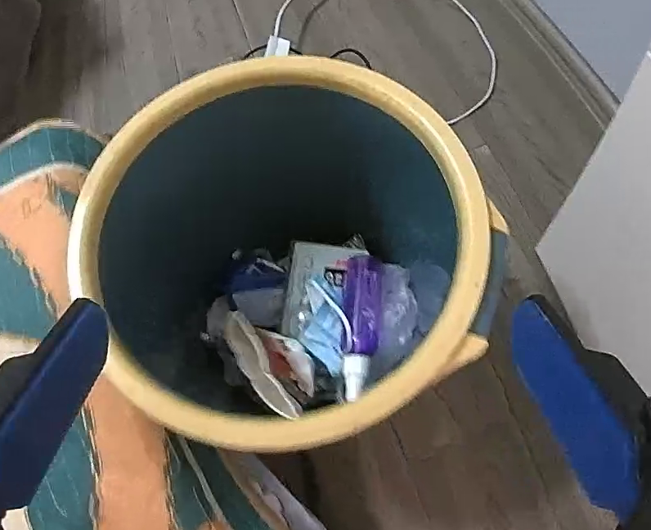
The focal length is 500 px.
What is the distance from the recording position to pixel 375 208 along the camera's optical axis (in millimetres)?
435

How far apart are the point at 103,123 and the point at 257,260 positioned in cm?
38.5

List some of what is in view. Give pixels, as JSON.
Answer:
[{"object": "bin", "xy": [276, 252]}]

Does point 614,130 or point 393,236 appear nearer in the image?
point 614,130

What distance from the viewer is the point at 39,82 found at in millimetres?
736

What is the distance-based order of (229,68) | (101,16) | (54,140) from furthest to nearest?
(101,16) > (54,140) > (229,68)

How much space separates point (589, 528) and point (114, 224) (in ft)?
1.731

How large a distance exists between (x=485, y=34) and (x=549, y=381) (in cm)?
69.6

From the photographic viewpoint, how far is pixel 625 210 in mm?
336

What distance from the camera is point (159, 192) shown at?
0.359 meters

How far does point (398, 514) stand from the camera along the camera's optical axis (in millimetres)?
461

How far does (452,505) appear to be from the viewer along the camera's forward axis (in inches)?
18.02

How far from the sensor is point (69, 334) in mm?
93

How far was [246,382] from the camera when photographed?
476 millimetres

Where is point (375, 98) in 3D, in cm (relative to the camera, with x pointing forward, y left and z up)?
(32.8, -3.5, 11.2)

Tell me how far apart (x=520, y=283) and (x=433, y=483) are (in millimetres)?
234

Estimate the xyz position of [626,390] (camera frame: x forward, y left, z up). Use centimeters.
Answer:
(7.6, -5.3, -2.5)

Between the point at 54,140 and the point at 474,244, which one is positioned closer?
the point at 474,244
